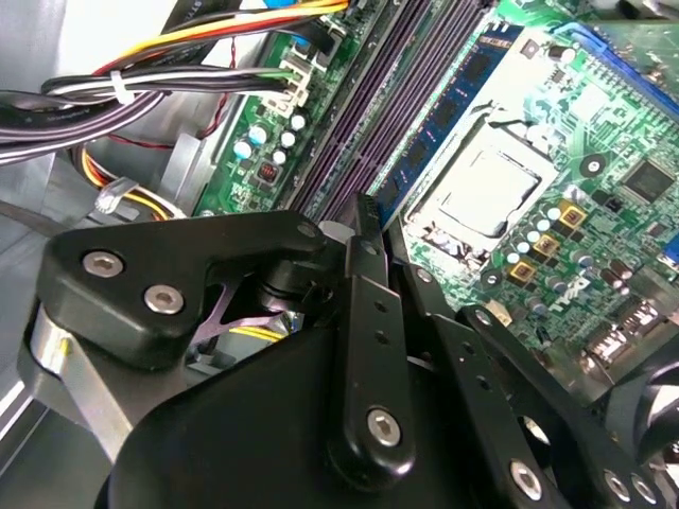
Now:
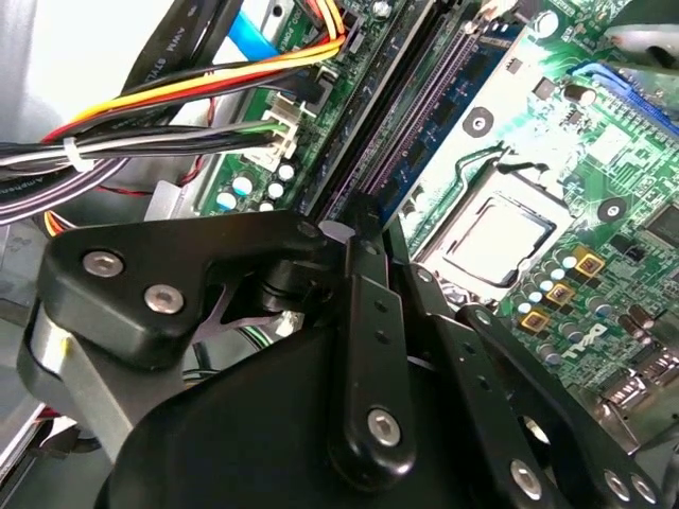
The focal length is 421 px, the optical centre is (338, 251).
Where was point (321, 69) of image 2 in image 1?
[332, 26]
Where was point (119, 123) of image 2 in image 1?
[159, 60]
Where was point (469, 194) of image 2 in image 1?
[462, 148]
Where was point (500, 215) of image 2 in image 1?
[490, 167]
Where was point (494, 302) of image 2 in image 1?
[486, 253]
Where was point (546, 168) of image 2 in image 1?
[533, 124]
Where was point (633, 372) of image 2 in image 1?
[615, 326]
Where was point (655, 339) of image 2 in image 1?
[634, 293]
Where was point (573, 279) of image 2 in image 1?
[558, 232]
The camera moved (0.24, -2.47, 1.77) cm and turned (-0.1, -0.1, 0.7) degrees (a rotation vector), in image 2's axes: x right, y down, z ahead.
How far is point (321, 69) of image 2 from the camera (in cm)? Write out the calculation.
In image 1: (332, 26)
Lens distortion: small
With the camera's turn undone = (332, 26) rotated by (0.1, 0.1, -0.7) degrees = (330, 25)
Shift in y = 25 − 69 = -44 px
Pixels from centre = 25 − 251 = -226 px
Depth = (focal length × move down − pixels from centre × move ahead) / shift = (421 × (-2.47) − (-226) × 1.77) / (-44) = (-1039.87 − (-400.02)) / (-44) = -639.85 / (-44) = 14.5 cm
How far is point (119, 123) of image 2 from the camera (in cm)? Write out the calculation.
In image 1: (159, 60)
Lens distortion: small
With the camera's turn undone = (159, 60) rotated by (0.1, 0.1, -0.7) degrees = (157, 61)
Shift in y = 61 − 123 = -62 px
Pixels from centre = 61 − 251 = -190 px
Depth = (focal length × move down − pixels from centre × move ahead) / shift = (421 × (-2.47) − (-190) × 1.77) / (-62) = (-1039.87 − (-336.3)) / (-62) = -703.57 / (-62) = 11.3 cm
